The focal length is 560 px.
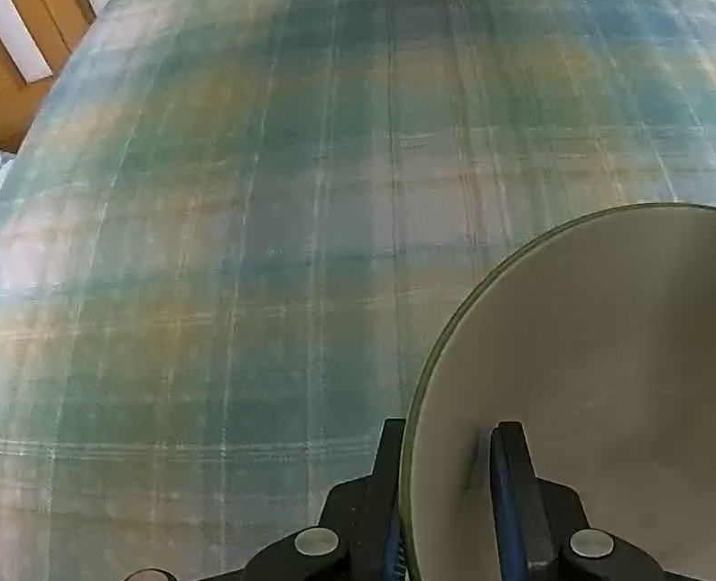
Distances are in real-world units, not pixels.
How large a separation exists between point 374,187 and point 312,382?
8.3 cm

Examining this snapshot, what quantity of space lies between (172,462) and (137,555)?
3.5cm

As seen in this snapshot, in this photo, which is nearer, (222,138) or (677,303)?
(677,303)

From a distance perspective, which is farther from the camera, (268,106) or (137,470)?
(268,106)

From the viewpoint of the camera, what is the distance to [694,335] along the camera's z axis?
12.5cm

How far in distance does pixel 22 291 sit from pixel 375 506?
21.4 centimetres

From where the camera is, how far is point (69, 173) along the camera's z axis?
25.9cm

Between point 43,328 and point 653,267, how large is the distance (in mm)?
228

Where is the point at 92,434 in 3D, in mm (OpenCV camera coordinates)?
(-100, 52, 185)

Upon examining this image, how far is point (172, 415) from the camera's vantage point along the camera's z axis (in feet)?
0.60

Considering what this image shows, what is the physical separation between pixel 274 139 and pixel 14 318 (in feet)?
0.48

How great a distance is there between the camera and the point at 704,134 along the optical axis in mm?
211

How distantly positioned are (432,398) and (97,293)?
172 mm

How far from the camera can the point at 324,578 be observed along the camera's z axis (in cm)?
7.3

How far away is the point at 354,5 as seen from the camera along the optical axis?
0.29 m

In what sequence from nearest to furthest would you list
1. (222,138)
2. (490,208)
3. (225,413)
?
1. (225,413)
2. (490,208)
3. (222,138)

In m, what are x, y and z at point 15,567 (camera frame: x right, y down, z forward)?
(-0.135, 0.102, 0.162)

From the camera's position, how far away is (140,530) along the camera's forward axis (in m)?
0.17

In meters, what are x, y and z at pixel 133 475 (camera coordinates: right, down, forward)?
(-0.080, 0.063, 0.175)

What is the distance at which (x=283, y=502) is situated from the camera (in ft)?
0.54

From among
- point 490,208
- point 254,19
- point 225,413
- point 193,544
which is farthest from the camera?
point 254,19

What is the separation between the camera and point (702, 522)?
4.87 inches

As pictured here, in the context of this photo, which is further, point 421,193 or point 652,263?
point 421,193
